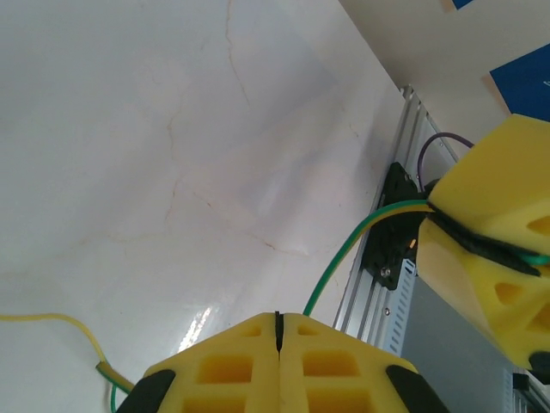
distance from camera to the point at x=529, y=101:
58.1 cm
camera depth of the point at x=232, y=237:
31.1 cm
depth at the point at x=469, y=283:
6.6 cm
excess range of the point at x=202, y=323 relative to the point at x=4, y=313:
7.8 cm
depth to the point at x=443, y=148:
69.2 cm
